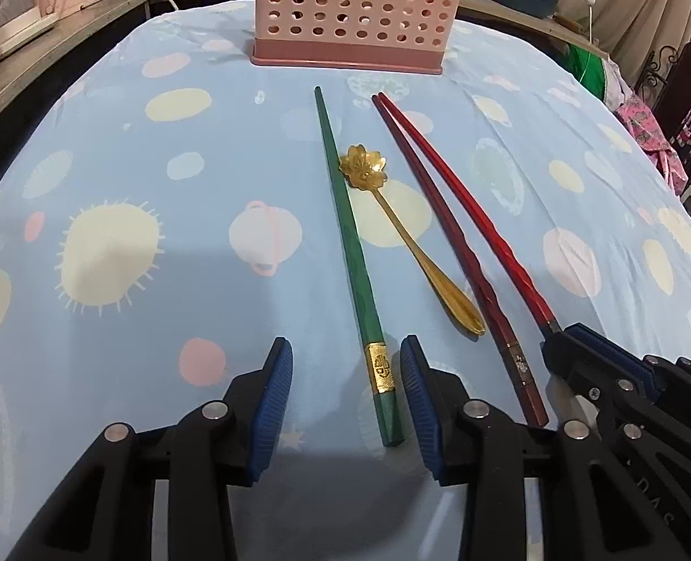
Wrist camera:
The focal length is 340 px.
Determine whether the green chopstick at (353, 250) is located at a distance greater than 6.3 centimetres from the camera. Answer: Yes
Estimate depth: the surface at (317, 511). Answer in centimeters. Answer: Roughly 9.9 centimetres.
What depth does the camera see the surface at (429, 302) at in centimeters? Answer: Its depth is about 14.7 centimetres.
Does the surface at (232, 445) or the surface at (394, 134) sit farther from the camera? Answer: The surface at (394, 134), I'd say.
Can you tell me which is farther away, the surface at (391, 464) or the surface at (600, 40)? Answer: The surface at (600, 40) is farther.
